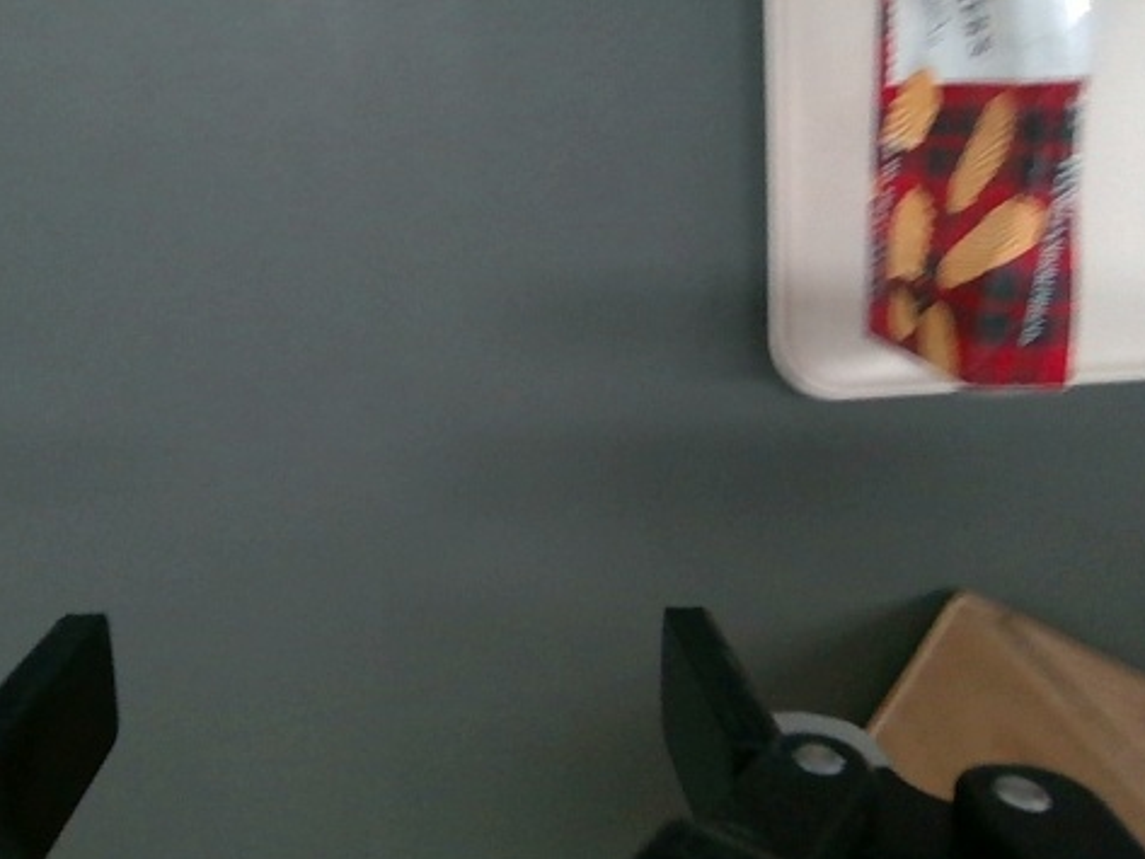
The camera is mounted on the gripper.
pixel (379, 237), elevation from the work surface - 0.0 cm.
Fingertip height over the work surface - 31.9 cm.
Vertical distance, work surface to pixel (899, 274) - 2.8 cm.
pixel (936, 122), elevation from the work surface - 4.4 cm.
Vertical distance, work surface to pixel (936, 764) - 5.9 cm.
